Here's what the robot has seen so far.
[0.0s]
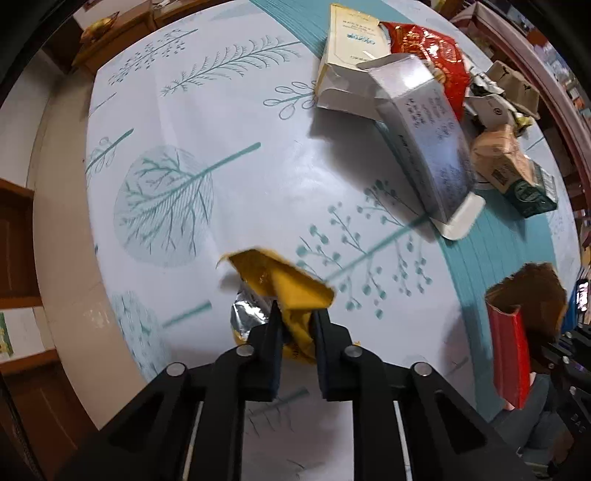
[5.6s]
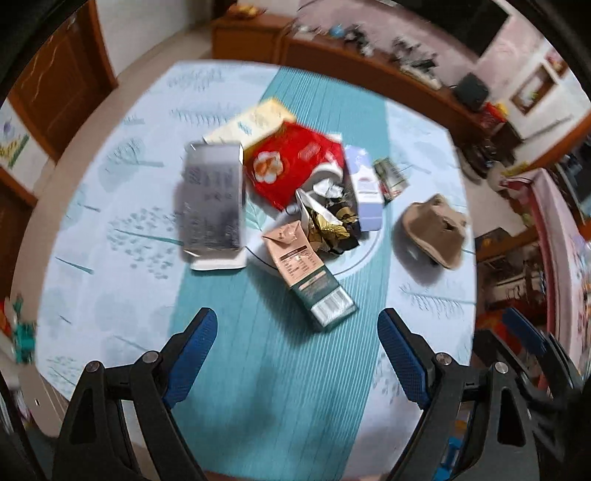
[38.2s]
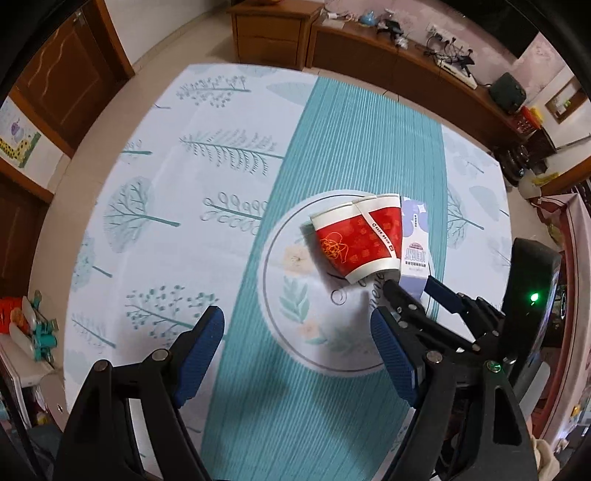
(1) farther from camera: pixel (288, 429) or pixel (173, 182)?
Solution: Pixel (173, 182).
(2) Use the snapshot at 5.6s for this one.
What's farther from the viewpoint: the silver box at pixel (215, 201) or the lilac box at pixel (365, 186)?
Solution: The lilac box.
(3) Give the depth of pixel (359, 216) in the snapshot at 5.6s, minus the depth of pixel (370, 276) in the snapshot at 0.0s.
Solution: 10.5 centimetres.
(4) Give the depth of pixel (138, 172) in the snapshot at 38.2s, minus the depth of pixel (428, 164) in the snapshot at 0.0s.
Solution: 13.0 centimetres.
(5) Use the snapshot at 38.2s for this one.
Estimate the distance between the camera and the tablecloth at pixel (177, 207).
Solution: Approximately 23.0 centimetres.
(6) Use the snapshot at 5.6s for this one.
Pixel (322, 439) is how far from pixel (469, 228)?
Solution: Approximately 38.9 centimetres.
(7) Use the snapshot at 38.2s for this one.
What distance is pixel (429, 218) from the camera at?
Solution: Approximately 25.2 centimetres.
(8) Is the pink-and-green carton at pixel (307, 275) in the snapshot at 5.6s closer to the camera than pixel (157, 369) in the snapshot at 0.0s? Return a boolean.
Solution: False
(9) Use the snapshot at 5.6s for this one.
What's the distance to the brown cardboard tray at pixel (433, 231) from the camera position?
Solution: Approximately 23.7 centimetres.
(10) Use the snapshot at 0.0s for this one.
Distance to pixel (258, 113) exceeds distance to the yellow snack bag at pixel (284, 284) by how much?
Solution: Approximately 3.9 centimetres.
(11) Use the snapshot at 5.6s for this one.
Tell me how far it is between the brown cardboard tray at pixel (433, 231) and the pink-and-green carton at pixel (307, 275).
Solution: Approximately 16.7 centimetres.
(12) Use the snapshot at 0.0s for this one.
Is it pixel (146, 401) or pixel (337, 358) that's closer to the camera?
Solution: Pixel (146, 401).
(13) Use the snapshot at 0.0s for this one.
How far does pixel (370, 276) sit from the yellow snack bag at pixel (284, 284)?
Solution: Approximately 6.0 centimetres.
